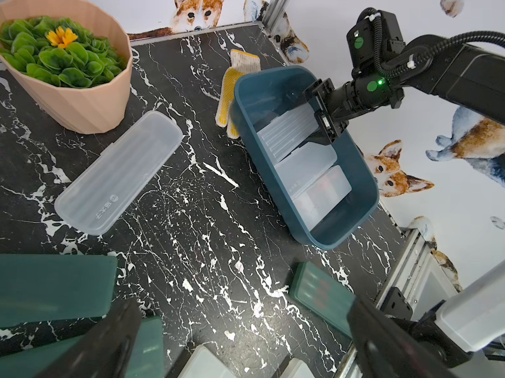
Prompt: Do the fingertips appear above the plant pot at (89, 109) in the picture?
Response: no

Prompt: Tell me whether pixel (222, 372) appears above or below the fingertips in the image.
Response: below

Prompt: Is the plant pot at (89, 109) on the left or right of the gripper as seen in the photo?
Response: left

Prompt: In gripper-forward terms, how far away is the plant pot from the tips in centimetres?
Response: 23.0

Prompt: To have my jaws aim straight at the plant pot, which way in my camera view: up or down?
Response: up

